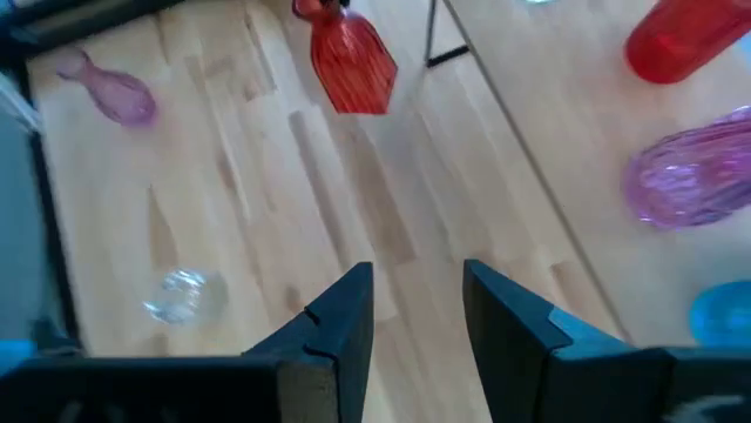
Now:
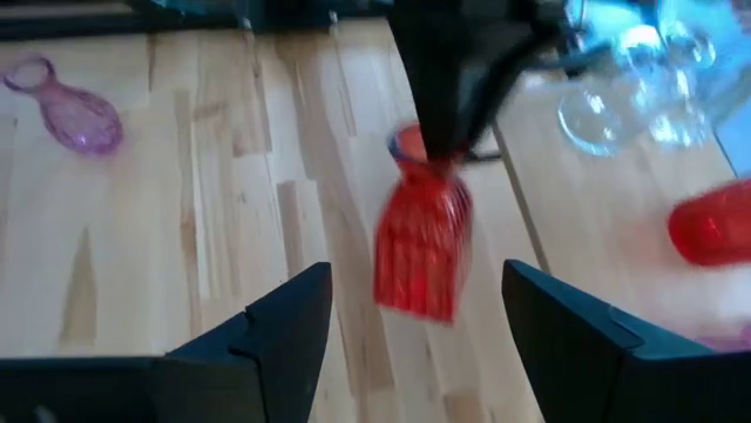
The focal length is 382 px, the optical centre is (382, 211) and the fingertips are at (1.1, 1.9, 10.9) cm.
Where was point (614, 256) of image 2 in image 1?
[574, 94]
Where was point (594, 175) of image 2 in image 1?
[547, 24]
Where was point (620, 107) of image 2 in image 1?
out of view
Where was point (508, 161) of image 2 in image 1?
[472, 46]
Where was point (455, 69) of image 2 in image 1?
out of view
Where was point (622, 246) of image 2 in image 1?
[581, 83]
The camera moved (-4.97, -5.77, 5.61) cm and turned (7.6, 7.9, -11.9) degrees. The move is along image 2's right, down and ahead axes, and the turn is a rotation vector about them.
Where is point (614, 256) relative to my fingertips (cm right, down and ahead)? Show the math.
Same point in image 1: (574, 94)
Lens distortion: small
Without the rotation = (574, 94) rotated by (-7.6, -7.9, 11.9) degrees = (522, 185)
Parallax in x = 522 - 614 = -92 px
Pixels from centre = 522 - 382 = 140 px
Depth = (focal length * move right - pixels from centre * move ahead) / parallax = (382 * (-4.97) - 140 * 5.61) / (-92) = (-1898.54 - 785.4) / (-92) = -2683.94 / (-92) = 29.2 cm
Right of the camera = (x - centre x) * depth / focal length = (614 - 382) * 29.2 / 382 = 17.7 cm
Down from the camera = (y - centre y) * depth / focal length = (256 - 211) * 29.2 / 382 = 3.4 cm
From the fingertips = (right, down, depth) - fingertips = (17.7, 3.4, 29.2) - (1.1, 1.9, 10.9) = (16.6, 1.5, 18.3) cm
Would closing now pinch that exact spot? no
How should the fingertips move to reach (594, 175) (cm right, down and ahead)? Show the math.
Same point in image 1: (547, 24)
Lens distortion: small
Without the rotation = (547, 24) rotated by (-7.6, -7.9, 11.9) degrees = (508, 119)
Parallax in x = 508 - 594 = -86 px
Pixels from centre = 508 - 382 = 126 px
Depth = (focal length * move right - pixels from centre * move ahead) / parallax = (382 * (-4.97) - 126 * 5.61) / (-86) = (-1898.54 - 706.86) / (-86) = -2605.4 / (-86) = 30.3 cm
Right of the camera = (x - centre x) * depth / focal length = (594 - 382) * 30.3 / 382 = 16.8 cm
Down from the camera = (y - centre y) * depth / focal length = (175 - 211) * 30.3 / 382 = -2.9 cm
From the fingertips = (right, down, depth) - fingertips = (16.8, -2.9, 30.3) - (1.1, 1.9, 10.9) = (15.7, -4.8, 19.4) cm
Would closing now pinch that exact spot? no
